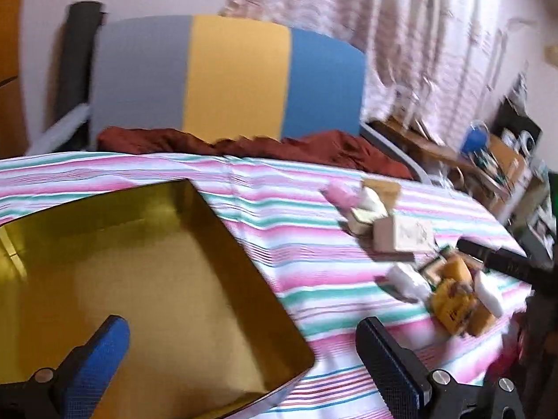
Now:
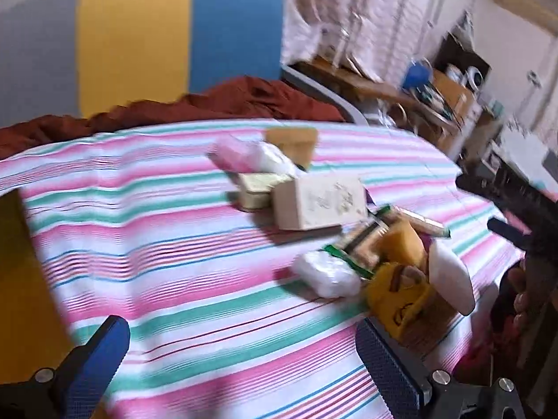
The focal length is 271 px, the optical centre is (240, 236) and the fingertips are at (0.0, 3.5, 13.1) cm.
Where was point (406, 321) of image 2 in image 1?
[459, 319]
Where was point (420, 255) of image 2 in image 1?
[468, 278]
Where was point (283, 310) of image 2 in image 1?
[380, 300]
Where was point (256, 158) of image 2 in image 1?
[360, 199]
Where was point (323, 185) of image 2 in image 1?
[410, 223]
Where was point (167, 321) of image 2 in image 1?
[308, 295]
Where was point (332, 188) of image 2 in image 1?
[414, 225]
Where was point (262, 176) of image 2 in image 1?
[365, 212]
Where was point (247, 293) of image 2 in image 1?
[359, 286]
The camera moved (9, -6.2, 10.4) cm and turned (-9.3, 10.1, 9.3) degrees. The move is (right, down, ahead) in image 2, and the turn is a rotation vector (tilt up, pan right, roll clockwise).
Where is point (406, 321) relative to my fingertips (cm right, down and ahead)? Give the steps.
Same point in image 1: (459, 319)
Lens distortion: noticeable, but triangulation still works here
Without the rotation = (459, 319) rotated by (9.3, -10.1, -9.3) degrees = (391, 239)
Shift in y = 239 - 321 = -82 px
Pixels from centre = 239 - 236 = 3 px
Depth = (focal length * move down - pixels from centre * move ahead) / shift = (271 * (-6.2) - 3 * 10.4) / (-82) = (-1680.2 - 31.2) / (-82) = -1711.4 / (-82) = 20.9 cm
Right of the camera ~ 15.4 cm
Down from the camera ~ 7.9 cm
From the fingertips = (right, down, depth) - fingertips = (15.4, 7.9, 20.9) - (0.0, 3.5, 13.1) = (15.4, 4.4, 7.8) cm
Would the fingertips close on that exact spot? no
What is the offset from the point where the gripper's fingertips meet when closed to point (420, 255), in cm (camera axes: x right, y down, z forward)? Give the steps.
Same point in image 1: (468, 278)
Lens distortion: noticeable, but triangulation still works here
Without the rotation = (468, 278) rotated by (9.3, -10.1, -9.3) degrees = (396, 202)
Shift in y = 202 - 255 = -53 px
Pixels from centre = 202 - 236 = -34 px
Depth = (focal length * move down - pixels from centre * move ahead) / shift = (271 * (-6.2) - (-34) * 10.4) / (-53) = (-1680.2 - (-353.6)) / (-53) = -1326.6 / (-53) = 25.0 cm
Right of the camera ~ 19.7 cm
Down from the camera ~ 2.0 cm
From the fingertips = (right, down, depth) - fingertips = (19.7, 2.0, 25.0) - (0.0, 3.5, 13.1) = (19.7, -1.5, 11.9) cm
Would the fingertips close on that exact spot? no
